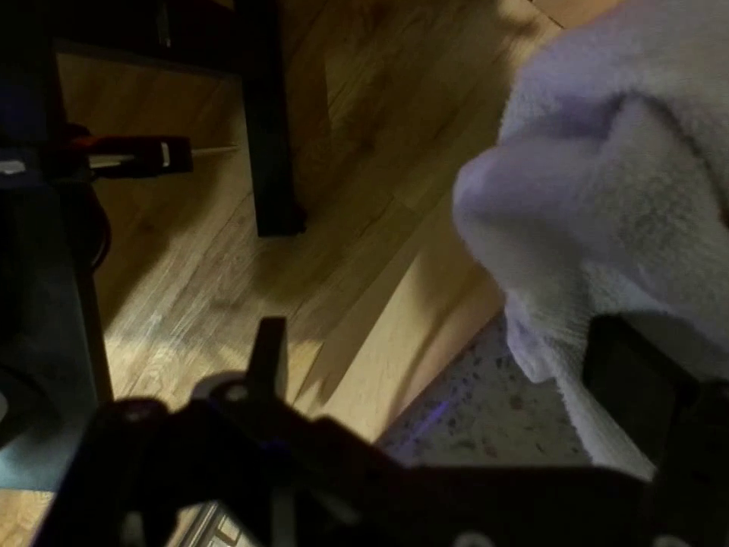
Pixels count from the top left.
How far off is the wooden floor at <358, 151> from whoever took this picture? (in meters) Roughly 1.064 m.
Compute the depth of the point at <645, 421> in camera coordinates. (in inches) The depth is 5.3 in.
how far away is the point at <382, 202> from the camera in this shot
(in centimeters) The point at <382, 202> sits about 108.8 cm away.
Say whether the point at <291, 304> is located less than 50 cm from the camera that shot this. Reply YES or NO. NO
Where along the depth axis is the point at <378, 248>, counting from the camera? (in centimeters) Roughly 111.6 cm from the viewpoint.
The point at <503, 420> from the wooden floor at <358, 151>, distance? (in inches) They're about 36.5 in apart.
